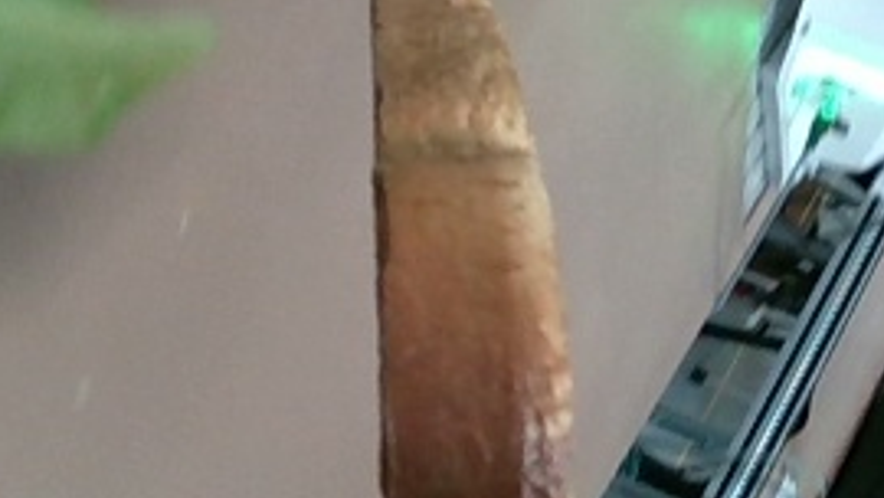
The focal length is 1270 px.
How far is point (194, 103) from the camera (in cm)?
40.5
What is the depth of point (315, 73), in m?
0.458
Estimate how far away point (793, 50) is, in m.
0.970
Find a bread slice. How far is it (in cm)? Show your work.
Location: (469, 276)
Edge pixels: (384, 422), (568, 416)
Apparent size = √((568 - 384)² + (422 - 416)²) = 184 px
True size ≈ 1.6 cm
Distance = focal length · true size / apparent size = 1270 · 1.6 / 184 = 11.0 cm
